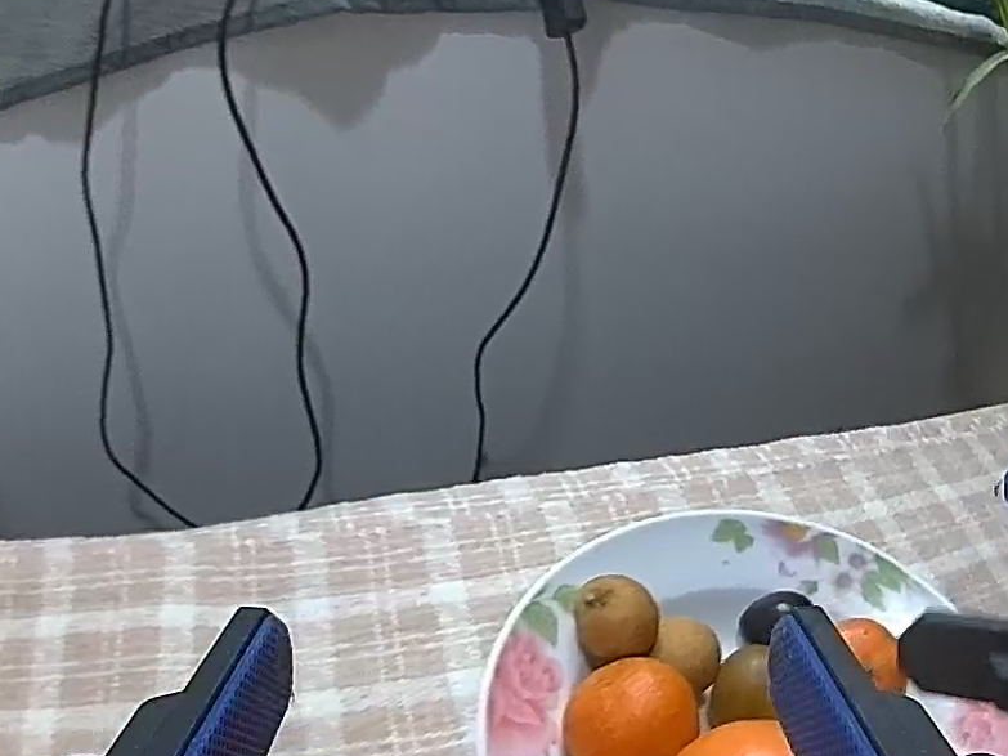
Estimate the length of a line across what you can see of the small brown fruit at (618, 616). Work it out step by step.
True size: about 2.5 cm
Edge pixels: (577, 625), (658, 609)
Size in the image = sqrt((658 - 577)^2 + (625 - 609)^2) = 83 px
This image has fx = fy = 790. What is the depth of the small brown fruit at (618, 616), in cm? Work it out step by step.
Depth = focal length * true size / size in the image = 790 * 2.5 / 83 = 23.8 cm
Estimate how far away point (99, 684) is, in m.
0.22
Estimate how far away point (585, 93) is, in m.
0.41
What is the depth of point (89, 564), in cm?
25.9
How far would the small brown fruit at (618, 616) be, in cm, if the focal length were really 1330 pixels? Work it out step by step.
Depth = focal length * true size / size in the image = 1330 * 2.5 / 83 = 40.1 cm
